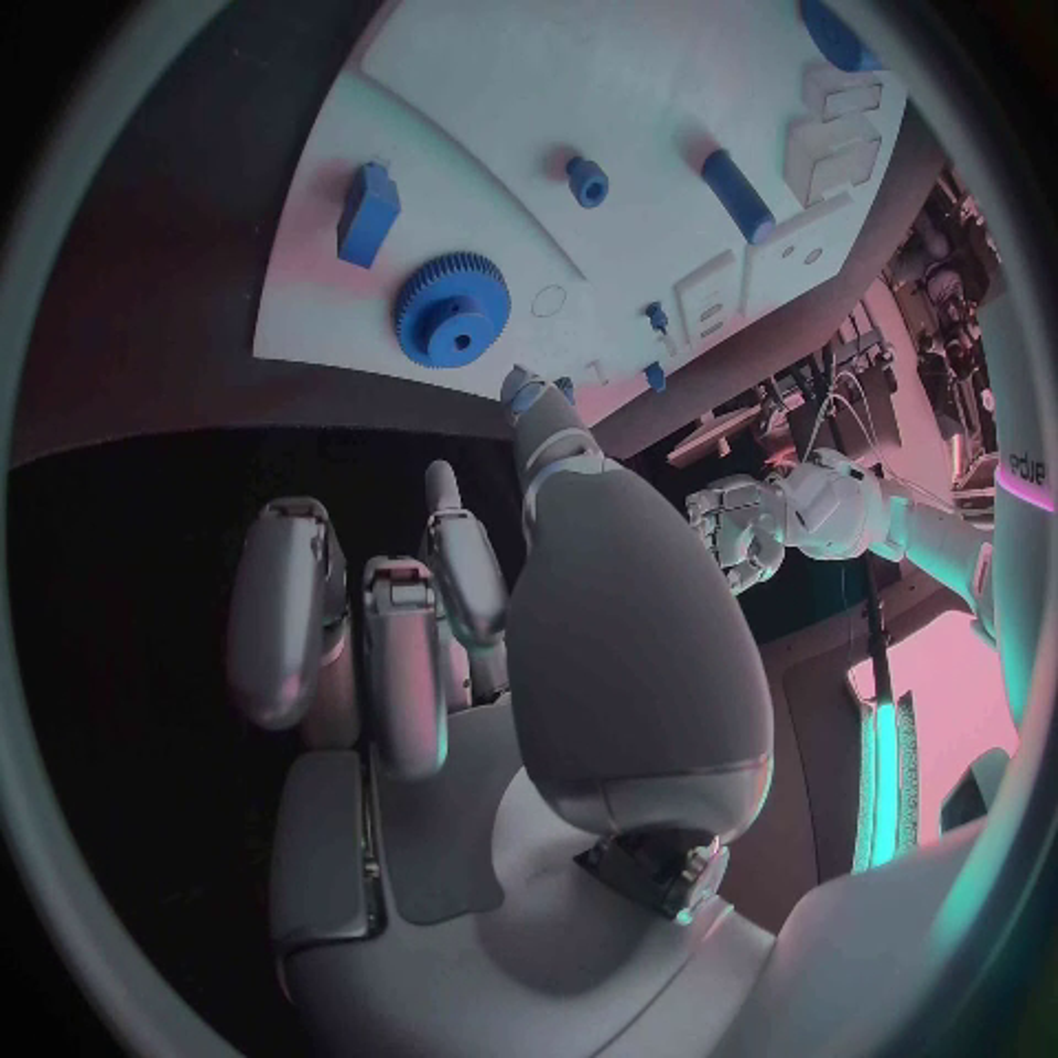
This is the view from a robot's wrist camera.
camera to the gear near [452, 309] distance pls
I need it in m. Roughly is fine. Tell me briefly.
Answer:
From the lens, the gear near [452, 309] is about 0.12 m away.
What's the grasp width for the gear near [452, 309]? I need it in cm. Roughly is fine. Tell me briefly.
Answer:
The estimated width of the gear near [452, 309] is 6 cm.
